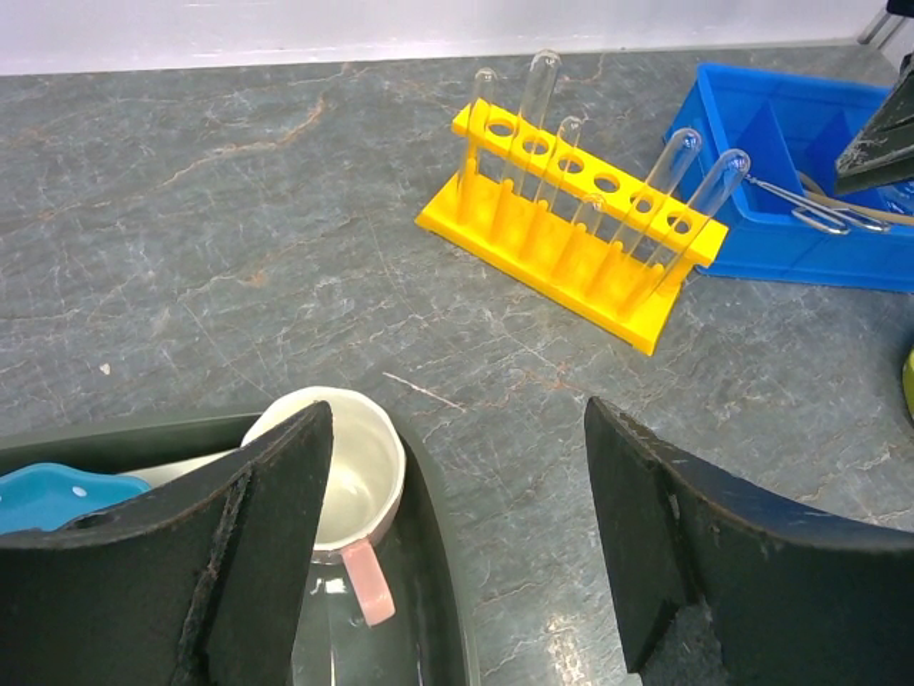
To grab the cream mug at pixel 363,493, do I steer left or right?
=> left
What is the projected distance from the fingertips to the cream mug at pixel 363,493 along the approach direction, in centimeters?
=> 4.3
